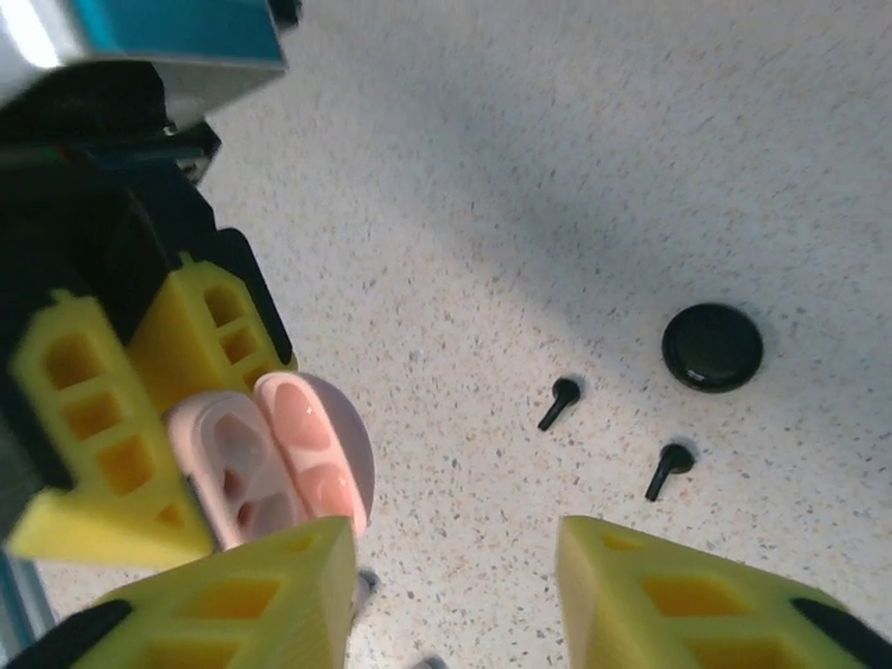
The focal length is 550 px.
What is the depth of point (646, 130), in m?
0.358
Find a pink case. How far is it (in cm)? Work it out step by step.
Position in the image: (225, 449)
Opposite edges: (192, 484), (276, 446)
Apparent size = √((276 − 192)² + (484 − 446)²) = 92 px
Actual size ≈ 2.1 cm
Distance = focal length × actual size ÷ apparent size = 550 × 2.1 ÷ 92 = 12.6 cm
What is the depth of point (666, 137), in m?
0.352
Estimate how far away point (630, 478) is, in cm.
28.6
